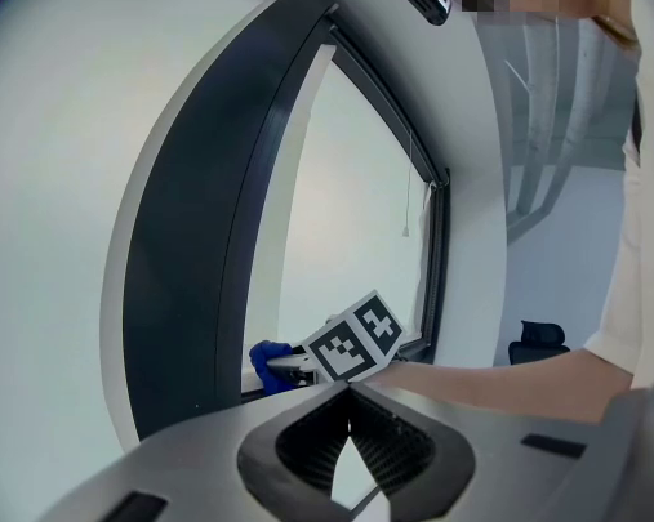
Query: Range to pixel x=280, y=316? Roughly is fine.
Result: 13 in or so.
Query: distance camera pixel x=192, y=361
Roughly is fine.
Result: I'd estimate 5 in.
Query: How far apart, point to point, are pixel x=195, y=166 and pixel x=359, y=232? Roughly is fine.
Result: Estimated: 16 in.
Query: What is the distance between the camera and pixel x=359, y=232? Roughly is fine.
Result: It's roughly 19 in from the lens.
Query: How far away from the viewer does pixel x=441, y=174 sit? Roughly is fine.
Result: 31 in or so.
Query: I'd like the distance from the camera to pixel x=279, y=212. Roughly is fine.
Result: 13 in.
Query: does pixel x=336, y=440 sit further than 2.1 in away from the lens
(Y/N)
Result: Y
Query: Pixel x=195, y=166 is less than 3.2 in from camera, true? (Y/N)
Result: N
